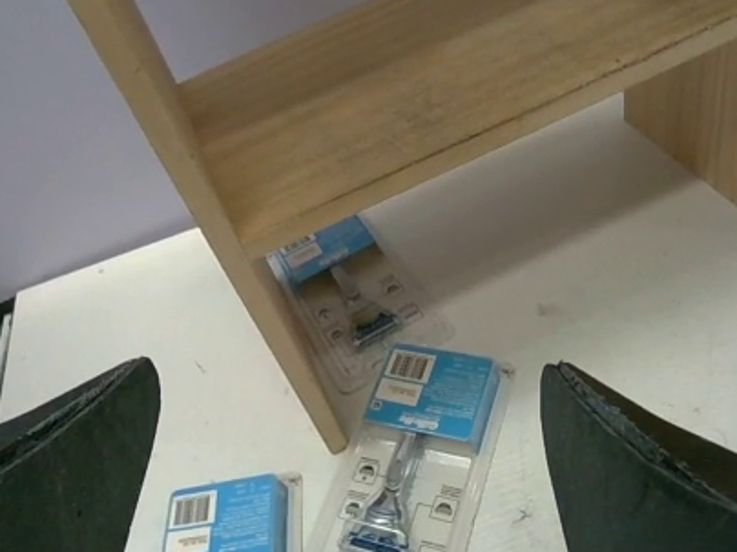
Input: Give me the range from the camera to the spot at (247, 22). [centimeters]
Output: 61.4 cm
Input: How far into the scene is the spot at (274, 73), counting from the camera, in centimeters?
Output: 48.8 cm
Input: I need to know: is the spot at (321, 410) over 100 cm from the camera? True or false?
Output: false
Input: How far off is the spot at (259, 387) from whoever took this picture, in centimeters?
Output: 58.9 cm
